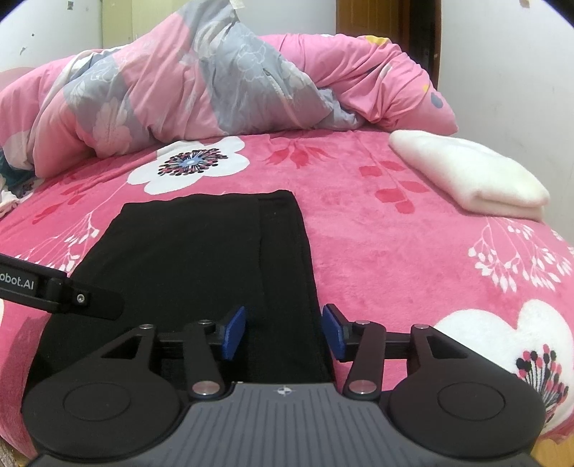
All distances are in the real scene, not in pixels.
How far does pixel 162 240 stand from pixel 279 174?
0.752ft

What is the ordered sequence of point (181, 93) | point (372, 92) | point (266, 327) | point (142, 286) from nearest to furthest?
point (266, 327) < point (142, 286) < point (181, 93) < point (372, 92)

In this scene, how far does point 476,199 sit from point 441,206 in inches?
2.15

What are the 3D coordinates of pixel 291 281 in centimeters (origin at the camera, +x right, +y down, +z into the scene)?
(0.6, 2.6, 20.2)

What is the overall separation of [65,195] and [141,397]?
0.566 m

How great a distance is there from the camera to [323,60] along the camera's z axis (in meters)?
0.544

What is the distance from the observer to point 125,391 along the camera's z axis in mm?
49

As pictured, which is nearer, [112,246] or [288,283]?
[288,283]

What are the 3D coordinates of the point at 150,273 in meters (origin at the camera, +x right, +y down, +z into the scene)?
(-0.114, 0.023, 0.207)

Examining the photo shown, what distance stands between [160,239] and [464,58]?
1.882m

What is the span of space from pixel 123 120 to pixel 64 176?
9.10 inches

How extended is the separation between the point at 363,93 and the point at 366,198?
1.384 feet

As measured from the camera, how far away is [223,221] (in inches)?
10.58

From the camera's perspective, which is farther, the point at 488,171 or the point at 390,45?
the point at 390,45

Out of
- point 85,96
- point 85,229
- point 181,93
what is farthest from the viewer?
point 181,93

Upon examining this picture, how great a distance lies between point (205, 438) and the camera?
41mm

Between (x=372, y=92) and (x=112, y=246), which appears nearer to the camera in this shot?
(x=112, y=246)

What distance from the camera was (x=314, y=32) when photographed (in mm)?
1857

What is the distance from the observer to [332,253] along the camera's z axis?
0.801ft

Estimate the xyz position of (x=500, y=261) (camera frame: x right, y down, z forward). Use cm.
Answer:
(23.7, 1.6, 22.4)

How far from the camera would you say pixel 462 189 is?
30.2 cm

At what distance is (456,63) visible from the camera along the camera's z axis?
1159 mm

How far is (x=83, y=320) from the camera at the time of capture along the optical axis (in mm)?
158
